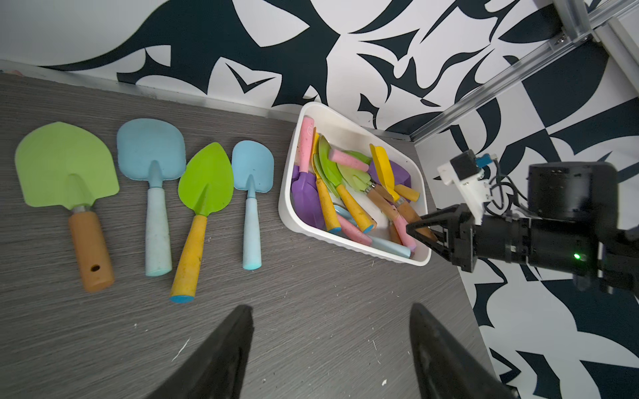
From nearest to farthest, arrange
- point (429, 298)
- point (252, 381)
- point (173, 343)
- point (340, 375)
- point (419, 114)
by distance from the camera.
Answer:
point (173, 343)
point (252, 381)
point (340, 375)
point (429, 298)
point (419, 114)

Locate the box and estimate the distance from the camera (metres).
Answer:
[287, 193], 0.337 metres

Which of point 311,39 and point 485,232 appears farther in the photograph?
point 311,39

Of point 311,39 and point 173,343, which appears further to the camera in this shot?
point 311,39

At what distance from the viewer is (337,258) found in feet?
1.425

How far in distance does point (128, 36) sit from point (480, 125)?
0.804m

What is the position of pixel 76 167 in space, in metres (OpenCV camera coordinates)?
(-0.295, -0.027, 0.263)

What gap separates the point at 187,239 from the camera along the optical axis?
290mm

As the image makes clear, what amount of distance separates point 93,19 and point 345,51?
351mm

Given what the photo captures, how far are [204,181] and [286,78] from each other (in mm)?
237

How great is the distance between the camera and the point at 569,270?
0.828ft

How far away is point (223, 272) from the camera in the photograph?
316 mm

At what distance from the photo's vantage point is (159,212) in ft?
0.927

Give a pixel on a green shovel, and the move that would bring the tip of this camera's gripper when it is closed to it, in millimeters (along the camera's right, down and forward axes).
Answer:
(66, 165), offset (-302, -79, 164)

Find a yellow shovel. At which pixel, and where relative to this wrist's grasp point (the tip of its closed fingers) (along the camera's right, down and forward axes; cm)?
(382, 165), offset (11.5, -10.1, 35.9)

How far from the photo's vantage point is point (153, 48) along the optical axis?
31.6 centimetres

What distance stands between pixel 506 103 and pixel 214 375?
802mm

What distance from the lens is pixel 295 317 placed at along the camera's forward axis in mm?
352

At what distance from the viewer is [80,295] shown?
0.236 metres

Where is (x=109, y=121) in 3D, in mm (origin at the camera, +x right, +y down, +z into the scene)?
(-292, -89, 300)
